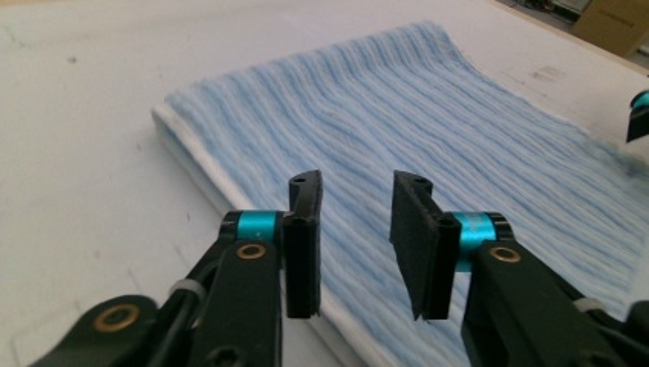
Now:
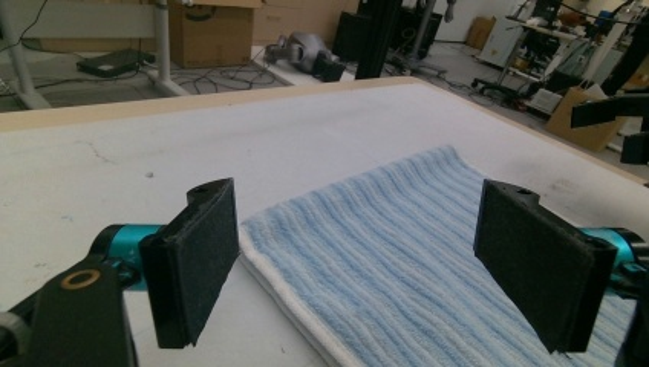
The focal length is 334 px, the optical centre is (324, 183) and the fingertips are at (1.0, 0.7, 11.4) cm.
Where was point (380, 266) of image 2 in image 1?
[311, 146]
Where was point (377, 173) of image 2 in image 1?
[329, 50]
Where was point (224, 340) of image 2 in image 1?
[128, 209]
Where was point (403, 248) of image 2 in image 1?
[339, 125]
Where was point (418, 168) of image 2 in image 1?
[380, 47]
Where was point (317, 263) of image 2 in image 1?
[245, 136]
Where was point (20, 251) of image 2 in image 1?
out of view
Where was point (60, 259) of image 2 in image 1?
out of view
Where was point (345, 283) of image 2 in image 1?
[271, 159]
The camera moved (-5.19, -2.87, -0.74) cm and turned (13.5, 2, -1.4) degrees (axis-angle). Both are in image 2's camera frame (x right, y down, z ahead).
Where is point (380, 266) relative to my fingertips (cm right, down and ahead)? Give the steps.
Match in image 1: (311, 146)
Lens distortion: small
With the camera's turn undone = (311, 146) rotated by (-13.5, -2, 1.4) degrees = (299, 225)
Parallax in x = 299 - 380 = -81 px
Pixels from centre = 299 - 324 = -25 px
Depth = (focal length · move right - pixels from centre · move ahead) / parallax = (334 · (-5.19) - (-25) · (-0.74)) / (-81) = (-1733.46 - 18.5) / (-81) = -1751.96 / (-81) = 21.6 cm
Right of the camera = (x - centre x) · depth / focal length = (380 - 324) · 21.6 / 334 = 3.6 cm
Down from the camera = (y - centre y) · depth / focal length = (266 - 183) · 21.6 / 334 = 5.4 cm
From the fingertips = (right, down, depth) - fingertips = (3.6, 5.4, 21.6) - (1.0, 0.7, 11.4) = (2.6, 4.7, 10.2) cm
Would the fingertips close on that exact spot? no
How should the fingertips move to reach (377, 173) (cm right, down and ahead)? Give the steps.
Match in image 1: (329, 50)
Lens distortion: small
With the camera's turn undone = (329, 50) rotated by (-13.5, -2, 1.4) degrees = (319, 135)
Parallax in x = 319 - 377 = -58 px
Pixels from centre = 319 - 324 = -5 px
Depth = (focal length · move right - pixels from centre · move ahead) / parallax = (334 · (-5.19) - (-5) · (-0.74)) / (-58) = (-1733.46 - 3.7) / (-58) = -1737.16 / (-58) = 30.0 cm
Right of the camera = (x - centre x) · depth / focal length = (377 - 324) · 30.0 / 334 = 4.8 cm
Down from the camera = (y - centre y) · depth / focal length = (173 - 183) · 30.0 / 334 = -0.9 cm
From the fingertips = (right, down, depth) - fingertips = (4.8, -0.9, 30.0) - (1.0, 0.7, 11.4) = (3.8, -1.6, 18.6) cm
Would the fingertips close on that exact spot? no
